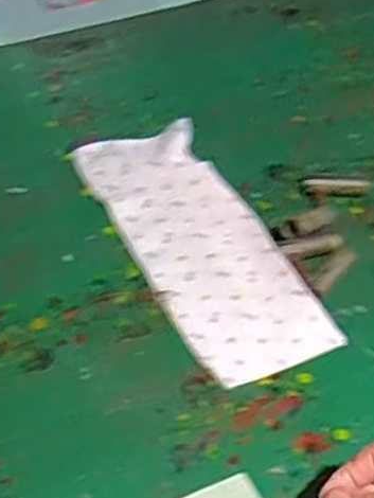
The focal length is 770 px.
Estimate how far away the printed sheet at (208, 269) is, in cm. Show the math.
Edge pixels: (120, 139), (285, 370)
Actual size ≈ 26.3 cm
Apparent size = √((285 − 120)² + (370 − 139)²) = 284 px
Depth = focal length × actual size ÷ apparent size = 770 × 26.3 ÷ 284 = 71.3 cm
